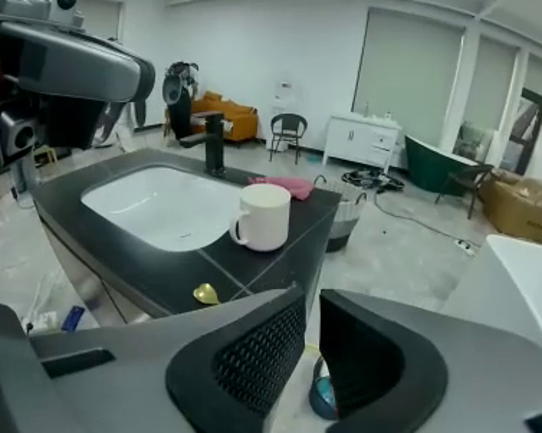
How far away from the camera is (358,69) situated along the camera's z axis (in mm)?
2735

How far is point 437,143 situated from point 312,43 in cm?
267.1

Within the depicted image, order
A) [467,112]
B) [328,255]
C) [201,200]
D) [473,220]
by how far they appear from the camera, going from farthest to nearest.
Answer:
1. [467,112]
2. [473,220]
3. [328,255]
4. [201,200]

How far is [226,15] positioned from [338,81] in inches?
96.03

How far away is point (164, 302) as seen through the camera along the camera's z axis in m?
0.28

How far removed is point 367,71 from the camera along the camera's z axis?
2713mm

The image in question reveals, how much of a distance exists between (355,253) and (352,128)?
2.02 meters

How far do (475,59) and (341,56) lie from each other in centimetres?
214.5

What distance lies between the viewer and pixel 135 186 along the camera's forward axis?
59.4 cm

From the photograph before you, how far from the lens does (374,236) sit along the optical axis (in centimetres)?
170.0

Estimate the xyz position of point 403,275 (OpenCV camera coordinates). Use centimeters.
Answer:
(89.1, 43.4, 132.6)

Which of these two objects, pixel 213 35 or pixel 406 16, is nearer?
pixel 406 16

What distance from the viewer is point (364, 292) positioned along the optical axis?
1225 mm

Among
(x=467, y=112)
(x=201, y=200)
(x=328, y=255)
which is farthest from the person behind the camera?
(x=467, y=112)

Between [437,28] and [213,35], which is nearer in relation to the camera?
[437,28]

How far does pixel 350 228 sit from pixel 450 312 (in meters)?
0.80

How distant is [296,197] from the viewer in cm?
54.9

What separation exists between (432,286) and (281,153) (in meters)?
2.88

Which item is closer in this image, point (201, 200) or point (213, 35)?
point (201, 200)

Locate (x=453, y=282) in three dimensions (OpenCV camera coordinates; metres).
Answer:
(1.267, 0.524, 1.219)

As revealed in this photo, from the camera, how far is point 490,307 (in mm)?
594

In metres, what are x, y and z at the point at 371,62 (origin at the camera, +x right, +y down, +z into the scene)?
(1.509, -2.384, 2.621)

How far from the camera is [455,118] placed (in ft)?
7.85
